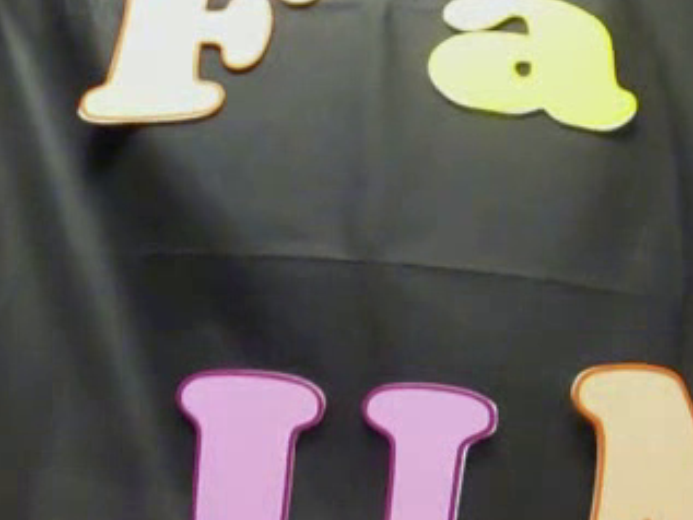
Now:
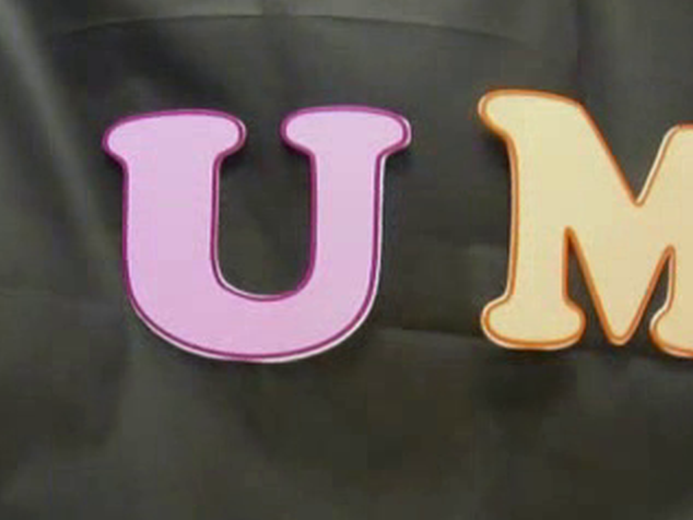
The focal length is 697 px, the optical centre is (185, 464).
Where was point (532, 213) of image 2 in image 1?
[612, 506]
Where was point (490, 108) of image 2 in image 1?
[584, 389]
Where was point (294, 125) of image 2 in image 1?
[376, 403]
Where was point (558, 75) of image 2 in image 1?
[659, 329]
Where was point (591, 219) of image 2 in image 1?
[672, 507]
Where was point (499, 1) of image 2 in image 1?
[606, 240]
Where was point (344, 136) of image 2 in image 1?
[427, 421]
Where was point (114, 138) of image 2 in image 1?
[188, 394]
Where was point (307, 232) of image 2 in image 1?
[379, 519]
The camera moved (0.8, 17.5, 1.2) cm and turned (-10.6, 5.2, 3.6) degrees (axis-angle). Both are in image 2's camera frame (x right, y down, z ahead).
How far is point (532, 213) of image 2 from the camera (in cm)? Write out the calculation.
Match in image 1: (612, 506)
Lens distortion: too large to triangulate
Depth by eye: about 55.7 cm
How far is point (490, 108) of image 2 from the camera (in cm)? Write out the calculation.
Match in image 1: (584, 389)
Lens distortion: too large to triangulate
Depth by eye: about 53.4 cm
